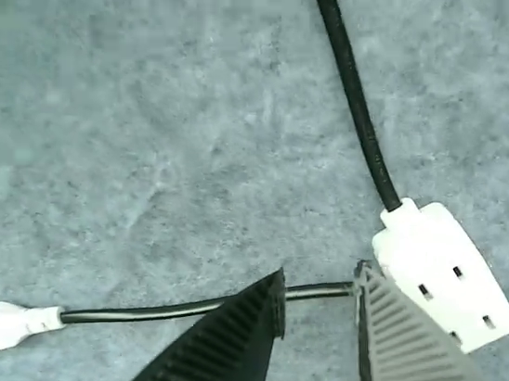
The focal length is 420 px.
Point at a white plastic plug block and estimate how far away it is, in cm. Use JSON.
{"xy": [424, 249], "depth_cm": 12.7}
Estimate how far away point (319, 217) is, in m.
0.144
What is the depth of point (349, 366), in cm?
17.8
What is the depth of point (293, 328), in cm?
17.0
